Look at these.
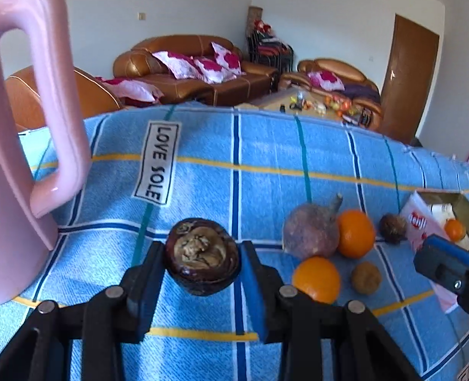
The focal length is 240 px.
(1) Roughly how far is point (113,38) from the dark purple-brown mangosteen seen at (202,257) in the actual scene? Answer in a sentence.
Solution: That's roughly 2471 mm.
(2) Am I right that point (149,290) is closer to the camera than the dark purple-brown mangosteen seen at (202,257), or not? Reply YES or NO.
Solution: YES
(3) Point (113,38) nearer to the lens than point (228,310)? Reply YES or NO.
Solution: NO
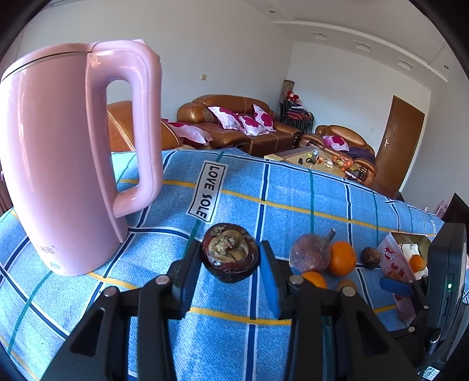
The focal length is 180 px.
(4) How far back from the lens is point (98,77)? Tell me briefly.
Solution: 84 mm.
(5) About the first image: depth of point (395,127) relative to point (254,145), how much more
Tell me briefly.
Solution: 3143 mm, approximately.
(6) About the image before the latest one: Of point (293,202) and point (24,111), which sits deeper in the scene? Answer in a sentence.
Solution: That would be point (24,111).
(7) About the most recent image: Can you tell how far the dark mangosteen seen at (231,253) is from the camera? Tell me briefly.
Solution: Looks like 102 mm.
